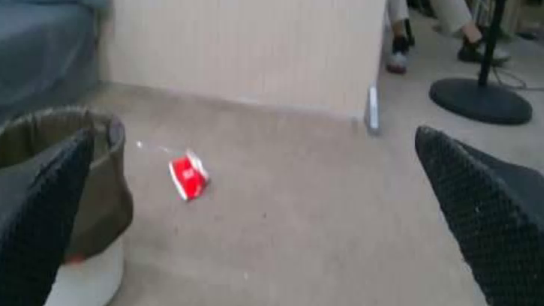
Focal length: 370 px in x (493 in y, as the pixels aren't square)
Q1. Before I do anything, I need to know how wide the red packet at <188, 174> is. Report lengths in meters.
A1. About 0.093 meters.

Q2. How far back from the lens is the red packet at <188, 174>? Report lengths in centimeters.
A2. About 108.0 centimeters.

